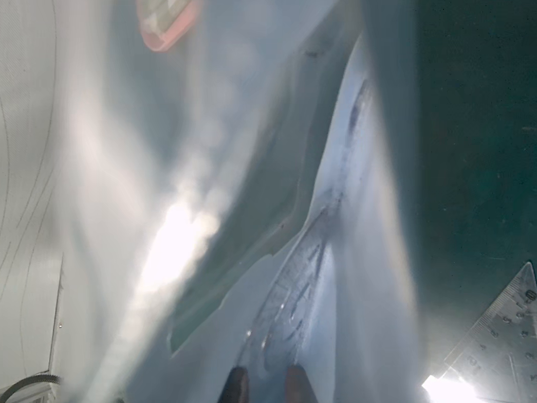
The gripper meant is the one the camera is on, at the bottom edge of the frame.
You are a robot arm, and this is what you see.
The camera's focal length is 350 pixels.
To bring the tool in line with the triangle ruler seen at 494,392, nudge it right.
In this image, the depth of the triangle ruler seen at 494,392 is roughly 0.18 m.
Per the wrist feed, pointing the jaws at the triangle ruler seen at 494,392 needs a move down.
